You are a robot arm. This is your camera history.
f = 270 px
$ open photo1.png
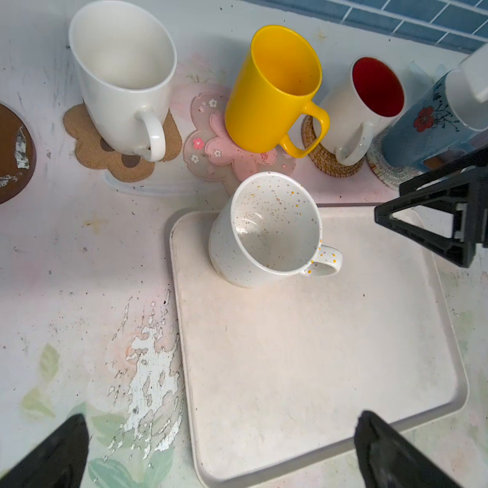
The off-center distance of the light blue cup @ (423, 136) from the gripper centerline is 0.262 meters to the right.
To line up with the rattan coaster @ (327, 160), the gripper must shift right.
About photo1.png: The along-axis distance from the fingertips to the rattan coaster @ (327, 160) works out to 0.346 meters.
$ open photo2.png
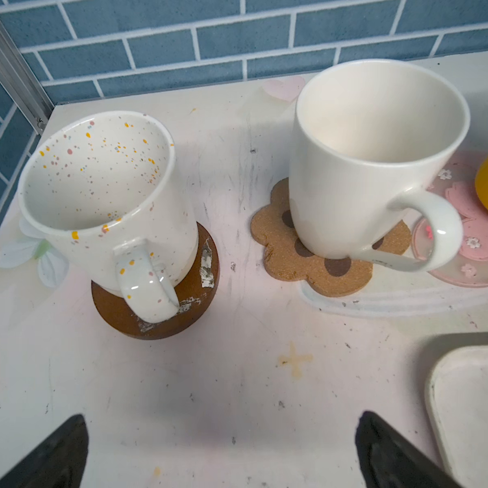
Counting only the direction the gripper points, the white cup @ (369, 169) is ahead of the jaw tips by 0.069 meters.
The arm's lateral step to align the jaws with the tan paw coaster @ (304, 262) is 0.066 meters to the right.
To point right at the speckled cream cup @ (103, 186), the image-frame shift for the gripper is up.
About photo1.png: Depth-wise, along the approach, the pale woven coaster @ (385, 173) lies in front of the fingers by 0.368 meters.
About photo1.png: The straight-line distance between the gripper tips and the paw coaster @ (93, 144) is 0.296 meters.
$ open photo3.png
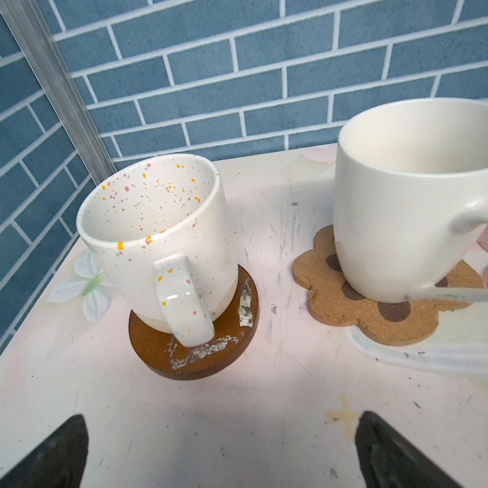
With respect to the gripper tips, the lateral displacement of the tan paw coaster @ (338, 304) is 0.086 meters to the right.
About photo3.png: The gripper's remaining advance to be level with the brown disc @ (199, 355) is 0.080 meters.
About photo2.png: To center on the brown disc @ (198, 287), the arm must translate left.
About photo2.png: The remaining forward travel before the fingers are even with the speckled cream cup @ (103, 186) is 0.142 meters.
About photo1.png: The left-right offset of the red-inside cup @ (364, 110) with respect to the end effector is 0.166 meters to the right.
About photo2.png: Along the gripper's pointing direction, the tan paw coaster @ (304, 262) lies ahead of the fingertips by 0.135 meters.
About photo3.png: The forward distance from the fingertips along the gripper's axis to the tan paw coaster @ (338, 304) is 0.105 meters.
